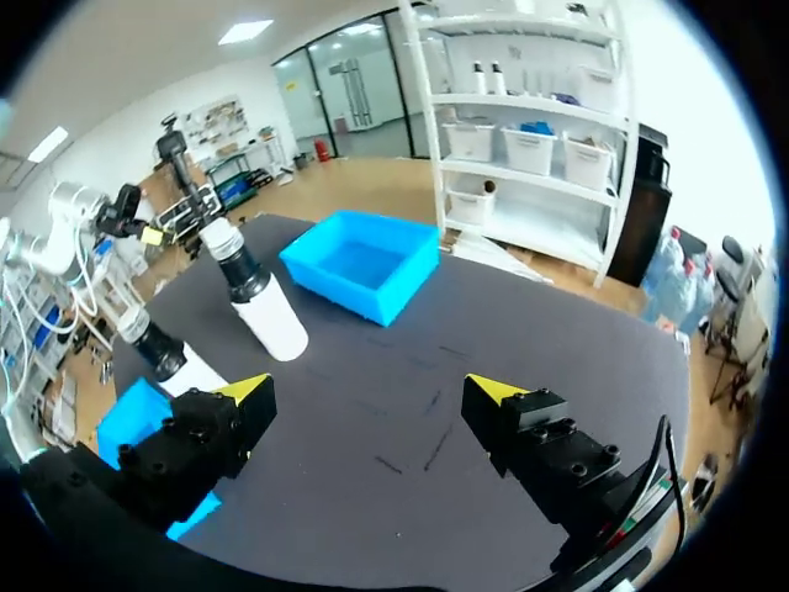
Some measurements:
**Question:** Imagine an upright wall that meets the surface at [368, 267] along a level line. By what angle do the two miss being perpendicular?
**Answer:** ~3 deg

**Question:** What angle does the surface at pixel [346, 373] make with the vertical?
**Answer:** ~90 deg

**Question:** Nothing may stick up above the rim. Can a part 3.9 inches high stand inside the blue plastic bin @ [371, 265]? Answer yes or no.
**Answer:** No

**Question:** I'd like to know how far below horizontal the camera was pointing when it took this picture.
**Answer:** ~44 deg

